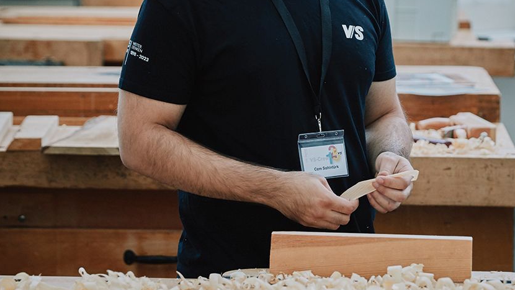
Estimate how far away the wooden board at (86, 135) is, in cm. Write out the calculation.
Opposite edges: (44, 147), (118, 147)
Real size ≈ 19.9 cm
Apparent size = 118 − 44 = 74 px
Focal length ≈ 1030 px
Depth = focal length × real size ÷ apparent size = 1030 × 19.9 ÷ 74 = 277.0 cm
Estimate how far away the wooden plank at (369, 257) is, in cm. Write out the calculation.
Opposite edges: (270, 253), (471, 260)
Real size ≈ 33.2 cm
Apparent size = √((471 − 270)² + (260 − 253)²) = 201 px
Depth = focal length × real size ÷ apparent size = 1030 × 33.2 ÷ 201 = 170.1 cm
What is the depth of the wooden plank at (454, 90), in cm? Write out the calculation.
Opposite edges: (397, 92), (500, 94)
Real size ≈ 33.3 cm
Apparent size = √((500 − 397)² + (94 − 92)²) = 103 px
Depth = focal length × real size ÷ apparent size = 1030 × 33.3 ÷ 103 = 333.0 cm
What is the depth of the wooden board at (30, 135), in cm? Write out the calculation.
Opposite edges: (8, 148), (58, 117)
Real size ≈ 16.1 cm
Apparent size = √((58 − 8)² + (148 − 117)²) = 59 px
Depth = focal length × real size ÷ apparent size = 1030 × 16.1 ÷ 59 = 281.1 cm
